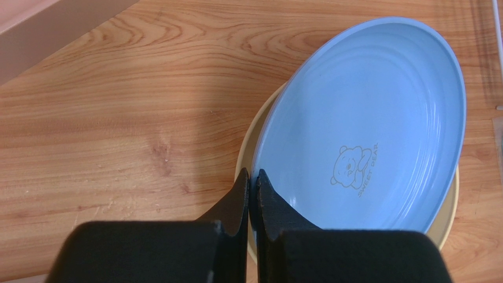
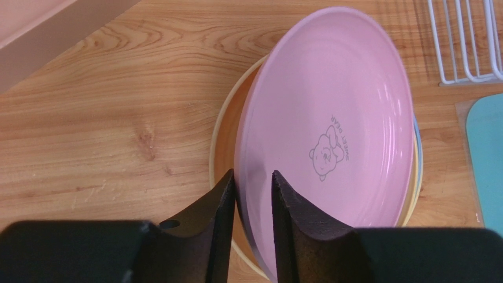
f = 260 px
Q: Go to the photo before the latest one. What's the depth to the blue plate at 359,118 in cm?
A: 18.3 cm
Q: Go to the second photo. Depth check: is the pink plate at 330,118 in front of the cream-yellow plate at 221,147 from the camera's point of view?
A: yes
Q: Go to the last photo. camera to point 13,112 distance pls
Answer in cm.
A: 21.3 cm
